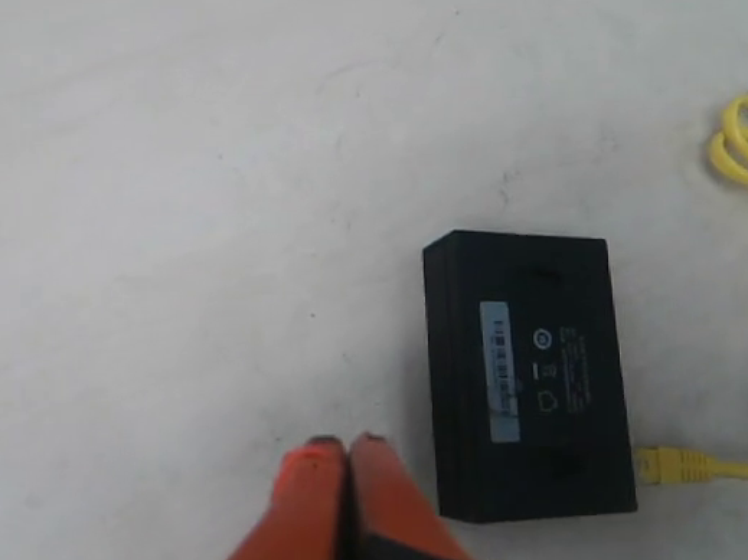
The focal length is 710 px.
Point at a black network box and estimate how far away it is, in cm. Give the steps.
Pixel: (531, 421)
Opposite edges: (518, 235), (538, 518)
Size in the image = √((538 − 518)² + (518 − 235)²) = 284 px
Actual size ≈ 8.1 cm
Depth = focal length × actual size ÷ size in the image = 710 × 8.1 ÷ 284 = 20.2 cm
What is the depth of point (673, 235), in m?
0.264
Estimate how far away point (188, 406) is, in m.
0.195
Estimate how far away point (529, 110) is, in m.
0.254
